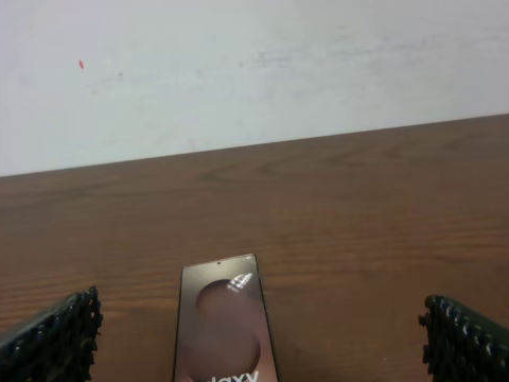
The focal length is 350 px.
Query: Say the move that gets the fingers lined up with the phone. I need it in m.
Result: Left 0.038 m, down 0.160 m.
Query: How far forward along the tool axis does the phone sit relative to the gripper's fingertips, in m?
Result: 0.127 m.
